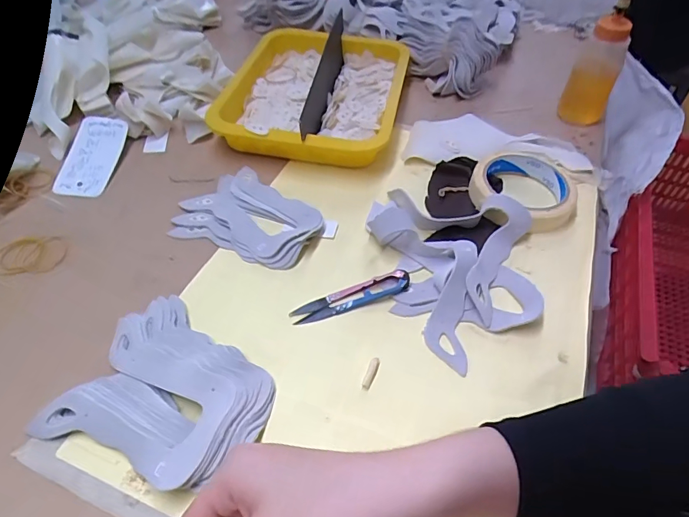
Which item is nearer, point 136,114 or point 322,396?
point 322,396

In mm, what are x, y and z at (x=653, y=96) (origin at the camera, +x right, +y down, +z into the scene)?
(503, -264, 744)

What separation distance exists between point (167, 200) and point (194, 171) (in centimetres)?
4.8

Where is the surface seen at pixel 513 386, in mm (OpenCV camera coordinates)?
(122, 93, 331)

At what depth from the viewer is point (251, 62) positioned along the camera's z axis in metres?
0.561

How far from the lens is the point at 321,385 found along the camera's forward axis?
12.88 inches

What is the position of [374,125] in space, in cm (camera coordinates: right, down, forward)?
(3.3, -14.8, 50.9)

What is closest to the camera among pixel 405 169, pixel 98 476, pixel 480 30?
pixel 98 476

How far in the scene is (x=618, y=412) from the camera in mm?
280

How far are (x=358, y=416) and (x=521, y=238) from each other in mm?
222

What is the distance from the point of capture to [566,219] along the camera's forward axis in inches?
16.67

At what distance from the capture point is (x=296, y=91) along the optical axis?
560mm

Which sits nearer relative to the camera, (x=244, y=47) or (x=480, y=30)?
(x=480, y=30)

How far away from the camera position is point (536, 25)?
2.399 ft

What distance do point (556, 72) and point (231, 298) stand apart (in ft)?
1.898

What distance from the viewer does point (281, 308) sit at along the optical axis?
1.229 feet

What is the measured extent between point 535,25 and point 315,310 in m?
0.641

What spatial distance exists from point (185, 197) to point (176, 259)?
0.081 meters

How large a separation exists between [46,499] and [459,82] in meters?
0.594

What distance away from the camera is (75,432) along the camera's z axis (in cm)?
30.2

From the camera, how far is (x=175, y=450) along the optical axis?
0.922 ft

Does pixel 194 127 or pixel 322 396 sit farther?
pixel 194 127

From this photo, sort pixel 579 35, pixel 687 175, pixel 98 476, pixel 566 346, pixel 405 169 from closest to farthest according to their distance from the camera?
pixel 98 476
pixel 566 346
pixel 405 169
pixel 579 35
pixel 687 175
